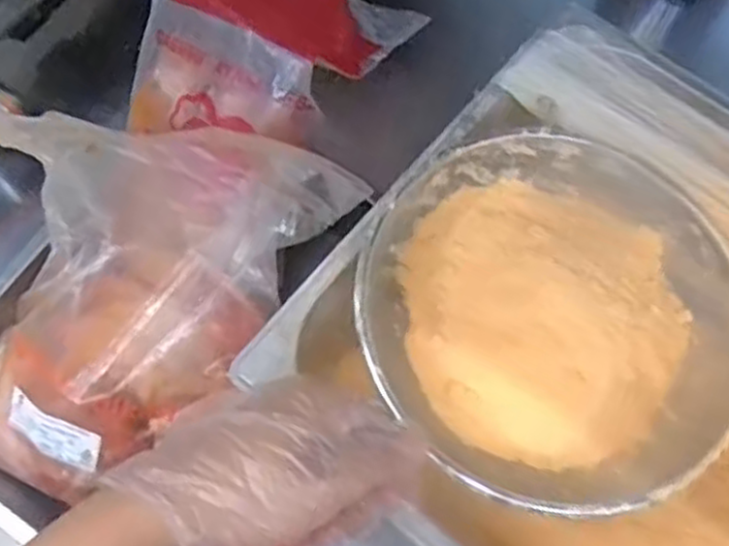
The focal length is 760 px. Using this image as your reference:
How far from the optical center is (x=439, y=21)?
0.860 metres

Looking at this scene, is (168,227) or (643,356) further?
(168,227)

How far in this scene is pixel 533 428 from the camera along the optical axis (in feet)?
1.363

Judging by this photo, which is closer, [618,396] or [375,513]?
[375,513]

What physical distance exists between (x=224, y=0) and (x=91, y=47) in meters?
0.420

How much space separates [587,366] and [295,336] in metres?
0.162

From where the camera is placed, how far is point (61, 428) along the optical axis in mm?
480

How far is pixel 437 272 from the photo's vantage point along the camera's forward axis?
45.4cm

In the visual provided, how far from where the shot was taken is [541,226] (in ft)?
1.483

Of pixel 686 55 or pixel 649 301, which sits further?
pixel 686 55

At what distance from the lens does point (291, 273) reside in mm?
473

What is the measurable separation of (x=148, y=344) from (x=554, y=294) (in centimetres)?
24.2

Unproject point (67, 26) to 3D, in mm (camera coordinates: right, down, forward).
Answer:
(-306, -255, 799)

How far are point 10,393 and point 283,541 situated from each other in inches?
9.80

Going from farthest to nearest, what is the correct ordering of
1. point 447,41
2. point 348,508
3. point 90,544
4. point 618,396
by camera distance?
point 447,41 > point 618,396 > point 348,508 > point 90,544

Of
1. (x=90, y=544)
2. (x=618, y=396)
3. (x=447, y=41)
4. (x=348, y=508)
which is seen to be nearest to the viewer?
(x=90, y=544)

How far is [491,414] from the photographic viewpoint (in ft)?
1.377

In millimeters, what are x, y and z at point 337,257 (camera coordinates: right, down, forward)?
(-15, -9, 434)

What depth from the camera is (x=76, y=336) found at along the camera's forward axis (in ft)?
1.626

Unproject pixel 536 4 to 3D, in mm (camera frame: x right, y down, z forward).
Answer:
(193, -302, 854)

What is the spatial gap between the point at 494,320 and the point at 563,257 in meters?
0.055

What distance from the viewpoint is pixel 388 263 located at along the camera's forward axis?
1.477 ft

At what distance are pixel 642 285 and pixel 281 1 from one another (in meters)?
0.290
